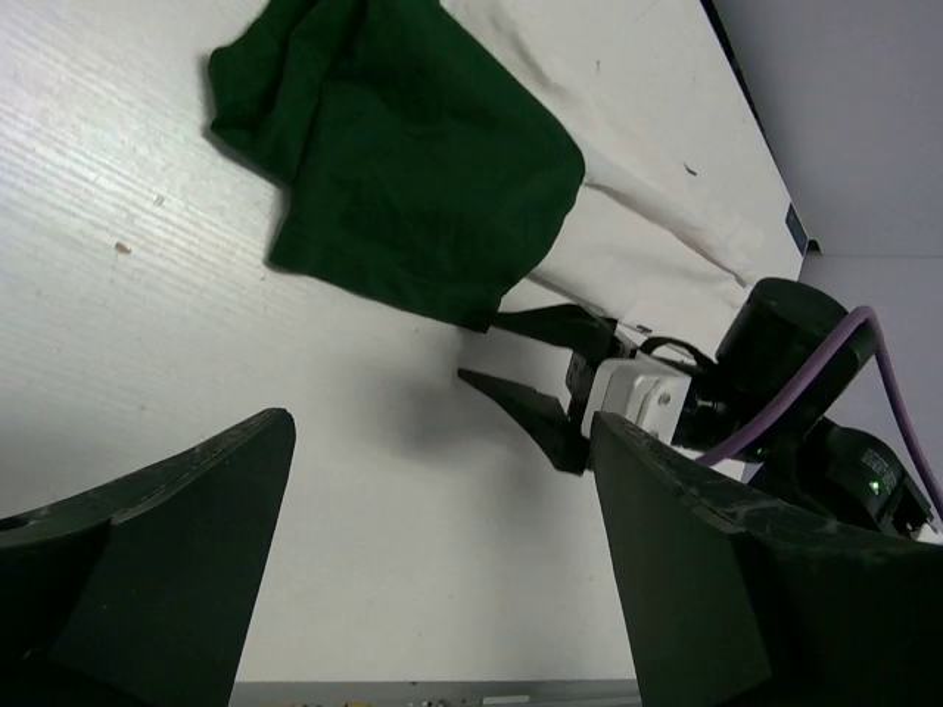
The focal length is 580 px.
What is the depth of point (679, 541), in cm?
8.9
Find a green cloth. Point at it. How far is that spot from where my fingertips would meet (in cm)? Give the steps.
Where the fingertips would meet: at (439, 424), depth ≈ 14.9 cm
Green cloth: at (433, 177), depth ≈ 36.2 cm
Ahead = object depth − fingertip depth = 36.2 − 14.9 = 21.3 cm
Right of the fingertips ≈ -1.1 cm
Down from the fingertips ≈ -13.0 cm
Straight-line distance = √(ahead² + right² + down²) = √(21.3² + (-1.1)² + (-13.0)²) = 25.0 cm
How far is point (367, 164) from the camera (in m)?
0.337
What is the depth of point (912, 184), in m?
0.751
